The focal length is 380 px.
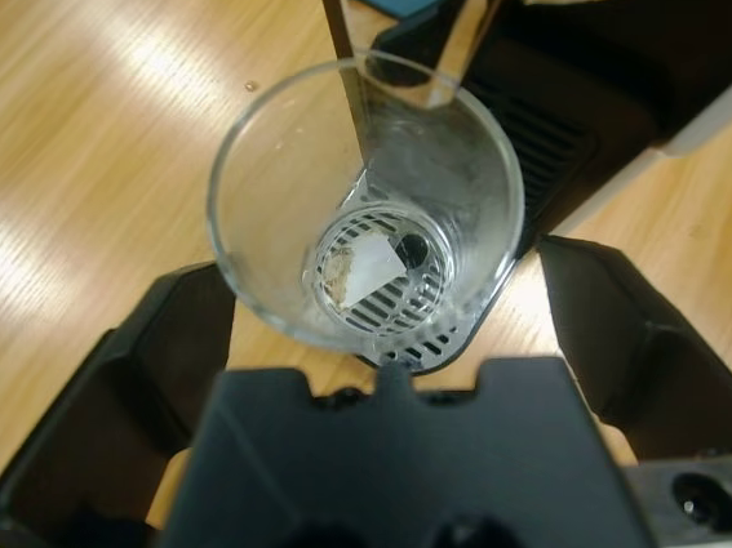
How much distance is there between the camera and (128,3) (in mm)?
254

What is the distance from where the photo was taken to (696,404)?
6.2 centimetres

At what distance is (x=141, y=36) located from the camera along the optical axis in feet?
0.81

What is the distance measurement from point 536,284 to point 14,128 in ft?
1.02

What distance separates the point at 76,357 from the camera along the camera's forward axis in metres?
0.20

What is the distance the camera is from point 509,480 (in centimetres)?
4.2

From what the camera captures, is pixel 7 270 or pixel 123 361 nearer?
pixel 123 361

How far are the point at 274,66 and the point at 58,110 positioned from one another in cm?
13.1

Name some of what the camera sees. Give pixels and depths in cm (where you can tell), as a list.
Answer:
- drip tray [551, 160]: 9.9 cm
- clear glass [366, 228]

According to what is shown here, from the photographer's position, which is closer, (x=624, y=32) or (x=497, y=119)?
(x=624, y=32)

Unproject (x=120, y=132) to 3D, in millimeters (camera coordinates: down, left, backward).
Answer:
(-81, 141, -229)

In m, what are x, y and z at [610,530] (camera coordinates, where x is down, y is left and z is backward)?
(0.026, -0.025, -0.037)

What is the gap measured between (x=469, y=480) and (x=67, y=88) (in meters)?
0.31

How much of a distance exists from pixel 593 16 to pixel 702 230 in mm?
182

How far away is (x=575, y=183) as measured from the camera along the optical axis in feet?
0.33

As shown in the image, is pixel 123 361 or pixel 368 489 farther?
pixel 123 361

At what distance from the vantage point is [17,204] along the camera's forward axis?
0.22 metres

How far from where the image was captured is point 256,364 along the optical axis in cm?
19.1
